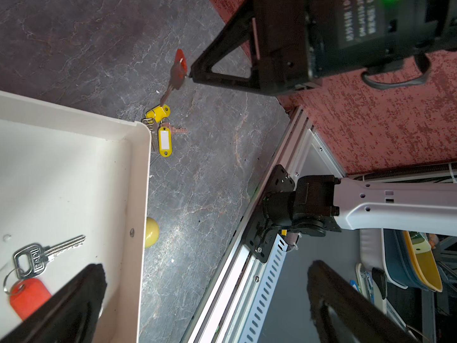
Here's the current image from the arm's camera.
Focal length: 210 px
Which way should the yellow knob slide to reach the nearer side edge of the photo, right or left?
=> left
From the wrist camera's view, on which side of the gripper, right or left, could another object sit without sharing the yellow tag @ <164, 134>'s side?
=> right
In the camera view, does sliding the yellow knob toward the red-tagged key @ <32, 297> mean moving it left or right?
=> left
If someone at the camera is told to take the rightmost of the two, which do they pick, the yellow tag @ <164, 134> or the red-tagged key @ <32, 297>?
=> the yellow tag
